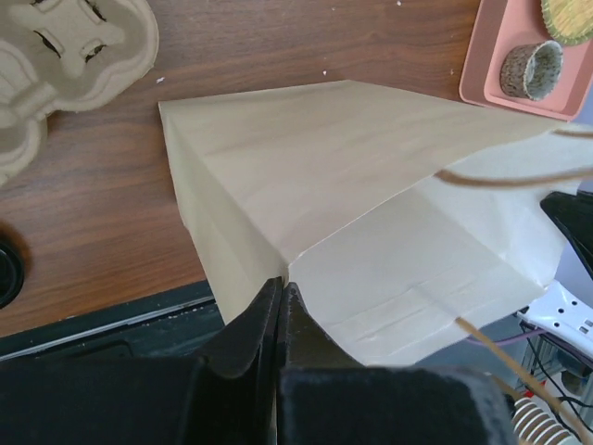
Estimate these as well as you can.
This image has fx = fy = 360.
What depth direction, closer to the camera or farther from it, takes the paper bag @ (306, 184) to the black lid?
farther

If the robot picked up the black lid, which horizontal direction would it need to carry it to reach the paper bag @ (306, 184)?
right

is the black lid down or up from the paper bag @ (306, 184) in the frame
down

